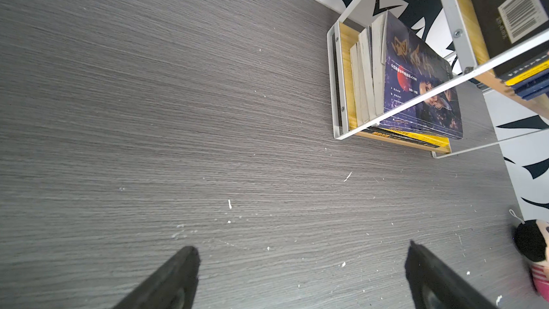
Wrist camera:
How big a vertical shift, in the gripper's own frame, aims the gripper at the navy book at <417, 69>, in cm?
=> Jog 1.9 cm up.
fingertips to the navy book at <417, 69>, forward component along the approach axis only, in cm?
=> It's 29.6 cm.
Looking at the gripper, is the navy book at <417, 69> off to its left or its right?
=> Hmm, right.
